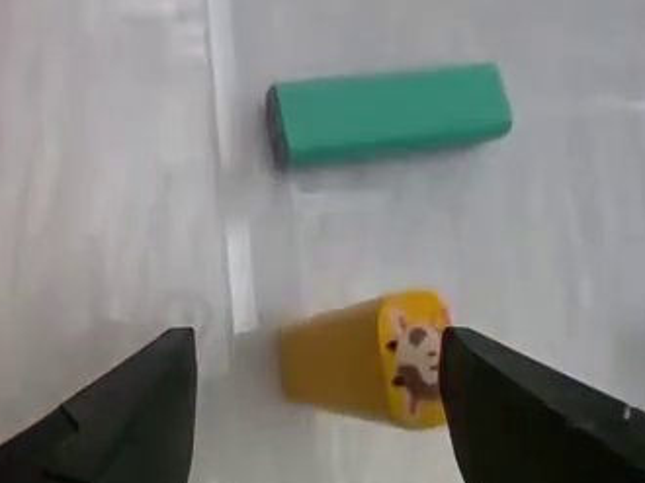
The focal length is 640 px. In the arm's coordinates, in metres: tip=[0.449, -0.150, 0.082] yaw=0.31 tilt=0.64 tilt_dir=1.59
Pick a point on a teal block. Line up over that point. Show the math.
Teal block: pixel (389, 110)
Where the gripper would land: (228, 386)
Gap right in the image ~ 0.046 m
Gap up in the image ~ 0.083 m
Image right, in the arm's axes = (cos(yaw), sin(yaw)) = (cos(0.31), sin(0.31)) = (0.952, 0.305)
Image up, in the arm's axes = (-sin(yaw), cos(yaw)) = (-0.305, 0.952)
Move = gap right * image right + gap up * image up = 0.046 * (0.952, 0.305) + 0.083 * (-0.305, 0.952) = (0.018, 0.093) m
New position = tip + move = (0.449, -0.150) + (0.018, 0.093) = (0.467, -0.057) m
Distance to move = sqrt(0.018**2 + 0.093**2) = 0.095 m
Lined up before moving (within 0.02 m)? 0.095 >= 0.02, so no
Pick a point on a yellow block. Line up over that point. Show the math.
Yellow block: pixel (368, 356)
Where the gripper would land: (228, 386)
Gap right in the image ~ 0.017 m
Gap up in the image ~ 0.003 m
Image right, in the arm's axes = (cos(yaw), sin(yaw)) = (cos(0.31), sin(0.31)) = (0.952, 0.305)
Image up, in the arm's axes = (-sin(yaw), cos(yaw)) = (-0.305, 0.952)
Move = gap right * image right + gap up * image up = 0.017 * (0.952, 0.305) + 0.003 * (-0.305, 0.952) = (0.015, 0.008) m
New position = tip + move = (0.449, -0.150) + (0.015, 0.008) = (0.464, -0.142) m
Distance to move = sqrt(0.015**2 + 0.008**2) = 0.017 m
Lined up before moving (within 0.02 m)? 0.017 < 0.02, so yes
